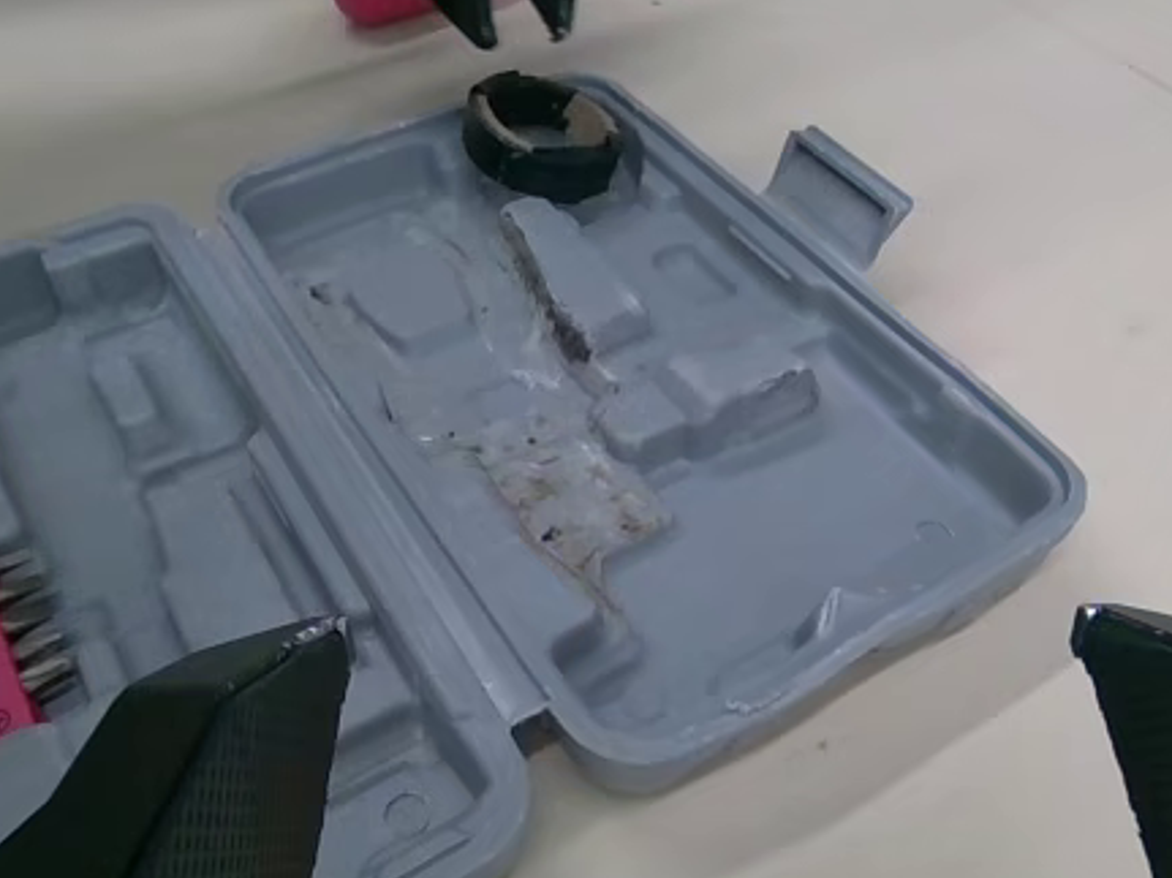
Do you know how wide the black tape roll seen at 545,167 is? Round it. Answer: 0.04 m
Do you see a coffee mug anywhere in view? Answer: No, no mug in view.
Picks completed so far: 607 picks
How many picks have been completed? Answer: 607 picks
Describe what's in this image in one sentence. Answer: An open grey plastic tool case lies on a pale surface with a black tape roll at the far end of one half and some metal bits in a pink holder in the other, with dark gripper fingers at the frame edges.
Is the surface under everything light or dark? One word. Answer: Light
